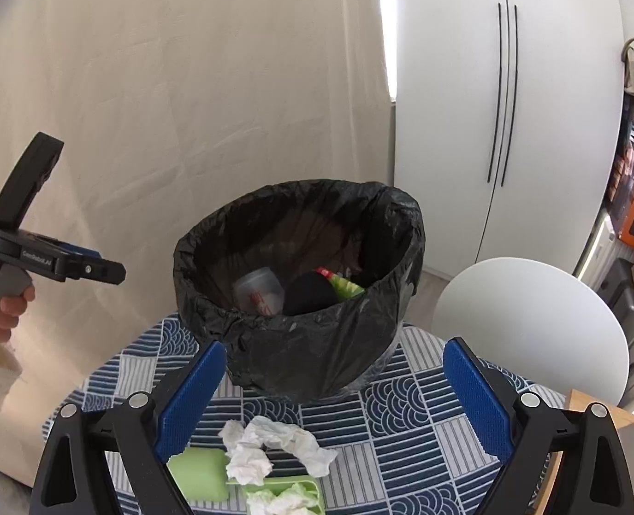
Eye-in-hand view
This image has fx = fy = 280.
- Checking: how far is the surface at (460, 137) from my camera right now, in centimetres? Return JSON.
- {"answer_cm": 100.4}
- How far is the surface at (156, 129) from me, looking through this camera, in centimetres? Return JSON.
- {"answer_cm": 47.5}
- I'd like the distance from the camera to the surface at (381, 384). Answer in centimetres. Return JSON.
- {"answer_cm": 31.8}
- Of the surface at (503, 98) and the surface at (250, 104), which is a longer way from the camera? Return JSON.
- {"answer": "surface at (503, 98)"}
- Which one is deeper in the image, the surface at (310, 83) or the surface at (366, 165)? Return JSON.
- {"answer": "surface at (366, 165)"}
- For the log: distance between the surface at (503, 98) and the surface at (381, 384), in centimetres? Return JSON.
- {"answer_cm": 109.7}
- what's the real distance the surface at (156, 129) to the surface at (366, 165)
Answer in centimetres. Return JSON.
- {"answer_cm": 85.1}
